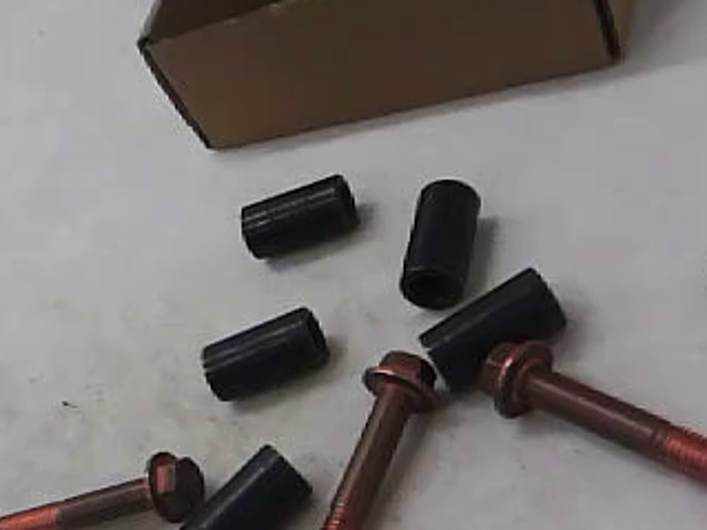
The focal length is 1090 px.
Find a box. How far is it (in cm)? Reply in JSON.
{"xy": [275, 38], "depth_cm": 34.2}
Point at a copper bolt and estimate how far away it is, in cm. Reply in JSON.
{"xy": [521, 378], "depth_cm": 25.7}
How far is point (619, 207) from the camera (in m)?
0.288
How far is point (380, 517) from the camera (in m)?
0.269
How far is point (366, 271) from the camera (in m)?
0.320
